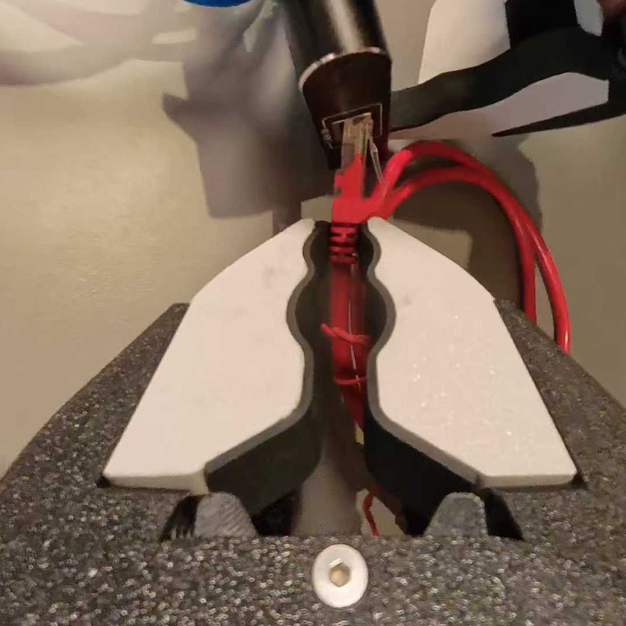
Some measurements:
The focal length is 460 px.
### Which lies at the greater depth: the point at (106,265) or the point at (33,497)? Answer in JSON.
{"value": "point at (106,265)"}

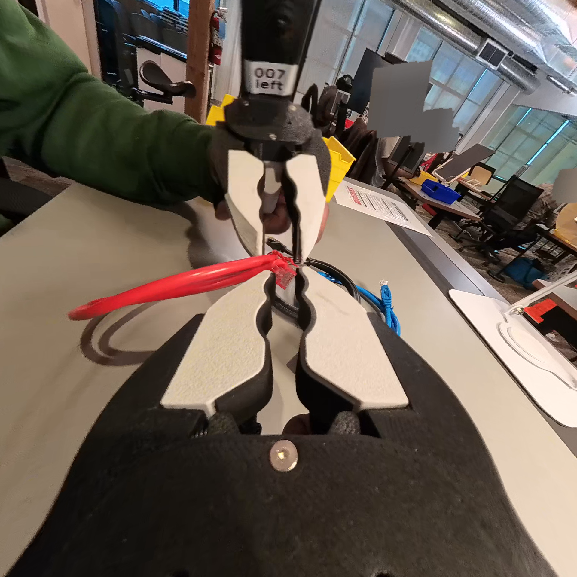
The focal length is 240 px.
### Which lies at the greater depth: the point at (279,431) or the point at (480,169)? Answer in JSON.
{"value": "point at (480,169)"}

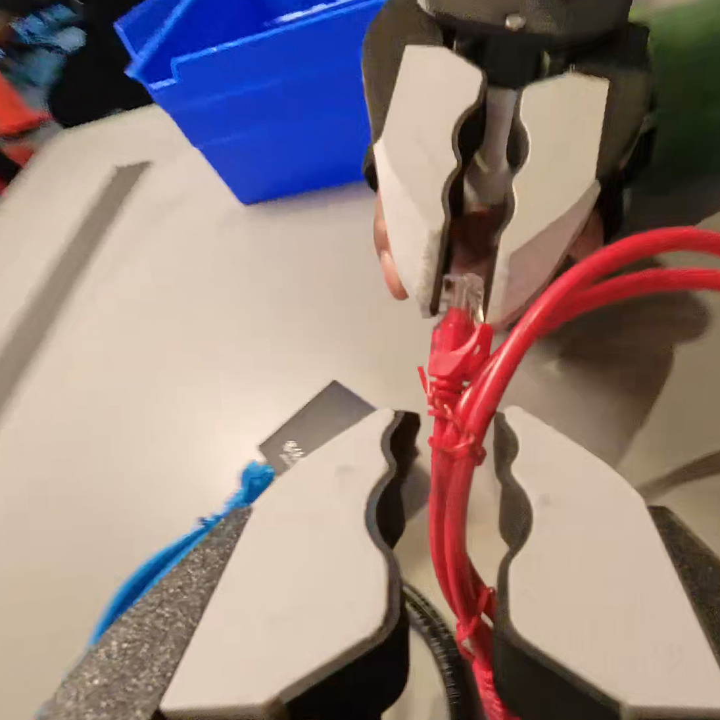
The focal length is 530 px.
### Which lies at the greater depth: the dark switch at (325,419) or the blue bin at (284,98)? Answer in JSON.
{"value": "blue bin"}

